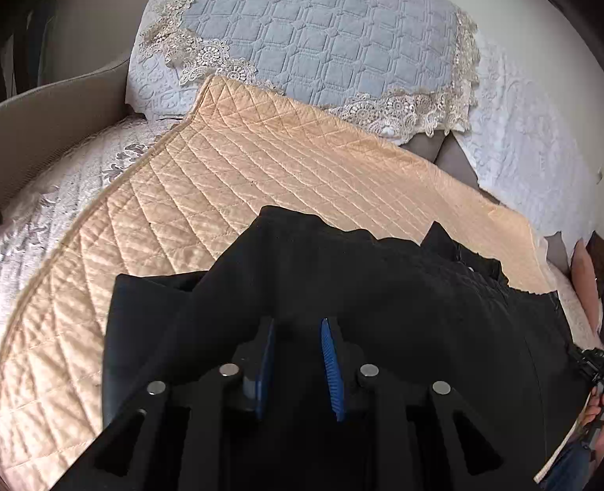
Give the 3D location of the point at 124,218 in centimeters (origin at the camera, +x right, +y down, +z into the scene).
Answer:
(-13.9, -2.3, 15.3)

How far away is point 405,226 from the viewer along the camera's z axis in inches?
11.24

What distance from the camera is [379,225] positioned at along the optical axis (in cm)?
26.3

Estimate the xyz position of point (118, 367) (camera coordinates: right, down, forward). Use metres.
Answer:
(-0.081, 0.053, 0.074)

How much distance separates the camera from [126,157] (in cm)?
23.2

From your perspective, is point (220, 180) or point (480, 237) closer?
point (220, 180)

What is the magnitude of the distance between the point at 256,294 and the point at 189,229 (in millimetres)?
85

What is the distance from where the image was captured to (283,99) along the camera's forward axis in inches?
13.98

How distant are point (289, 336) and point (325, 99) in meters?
0.416

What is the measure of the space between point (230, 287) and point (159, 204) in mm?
114

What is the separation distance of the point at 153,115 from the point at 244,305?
45.1 cm

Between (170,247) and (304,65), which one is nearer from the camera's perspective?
(170,247)

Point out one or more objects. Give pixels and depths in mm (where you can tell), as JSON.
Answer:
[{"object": "garment", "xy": [338, 274]}, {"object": "cover", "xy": [318, 46]}, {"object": "mat", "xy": [221, 168], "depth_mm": 253}]

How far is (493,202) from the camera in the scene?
1.613 feet

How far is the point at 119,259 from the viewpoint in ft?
0.416

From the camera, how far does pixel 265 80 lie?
358mm

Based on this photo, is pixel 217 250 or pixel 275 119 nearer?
pixel 217 250

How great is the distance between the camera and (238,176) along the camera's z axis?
0.249 metres
